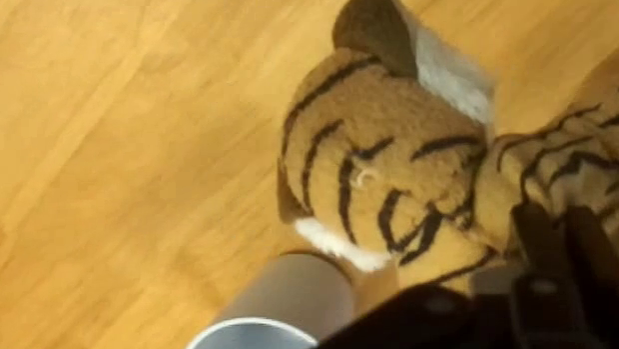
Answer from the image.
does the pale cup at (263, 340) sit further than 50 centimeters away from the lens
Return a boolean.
false
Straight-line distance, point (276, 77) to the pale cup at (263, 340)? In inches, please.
Around 5.2 inches.
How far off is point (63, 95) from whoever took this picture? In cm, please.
It's roughly 40.1 centimeters from the lens.
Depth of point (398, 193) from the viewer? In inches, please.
6.9 inches, roughly.
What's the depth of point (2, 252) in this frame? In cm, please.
Around 44.9 centimeters.
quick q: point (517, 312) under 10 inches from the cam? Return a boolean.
true
